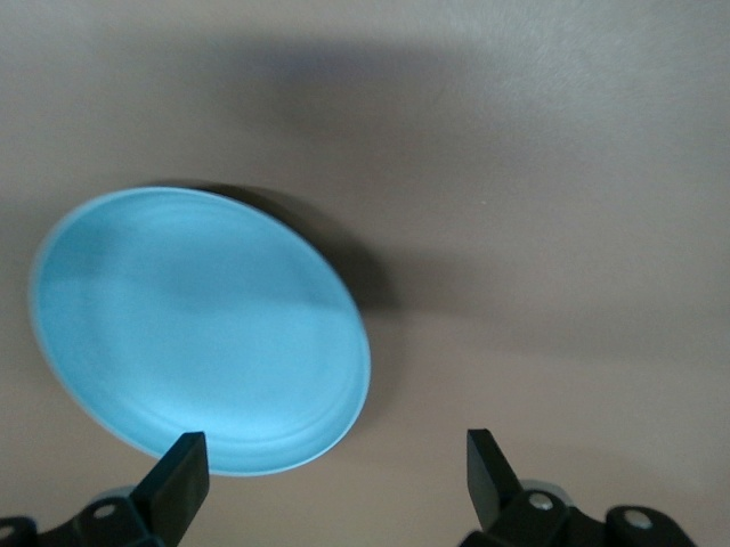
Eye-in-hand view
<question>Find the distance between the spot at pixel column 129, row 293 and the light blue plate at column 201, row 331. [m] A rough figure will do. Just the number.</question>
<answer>0.05</answer>
